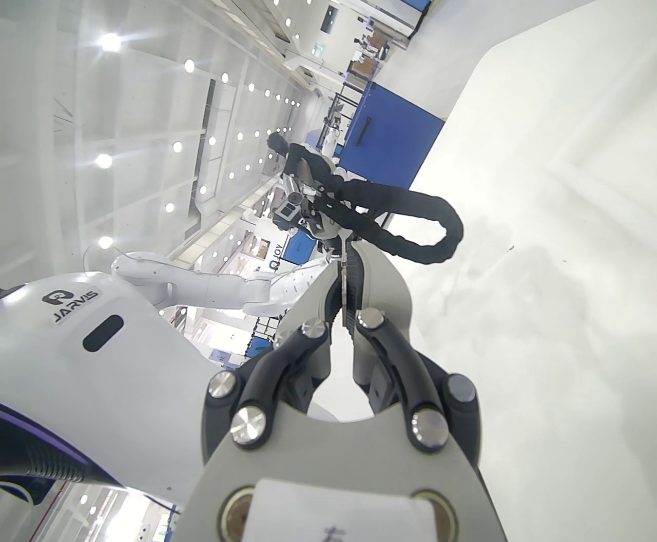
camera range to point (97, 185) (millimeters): 3113
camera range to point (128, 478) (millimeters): 301
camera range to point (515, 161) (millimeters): 383
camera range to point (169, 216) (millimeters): 4622
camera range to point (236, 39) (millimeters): 4415
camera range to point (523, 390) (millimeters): 240
